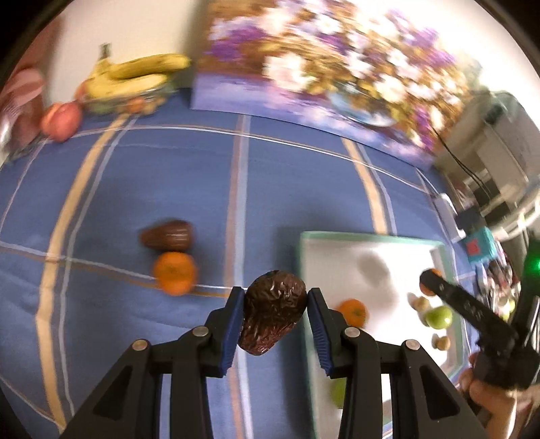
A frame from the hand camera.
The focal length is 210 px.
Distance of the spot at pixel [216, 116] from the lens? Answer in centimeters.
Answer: 30.0
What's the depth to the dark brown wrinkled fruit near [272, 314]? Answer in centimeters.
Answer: 10.9
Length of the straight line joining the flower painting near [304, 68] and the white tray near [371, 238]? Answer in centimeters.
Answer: 29.4
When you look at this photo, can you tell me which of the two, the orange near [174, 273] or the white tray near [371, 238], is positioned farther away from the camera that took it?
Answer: white tray
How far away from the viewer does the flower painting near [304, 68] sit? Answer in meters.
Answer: 0.258
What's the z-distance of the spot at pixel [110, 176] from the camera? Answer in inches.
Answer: 7.9
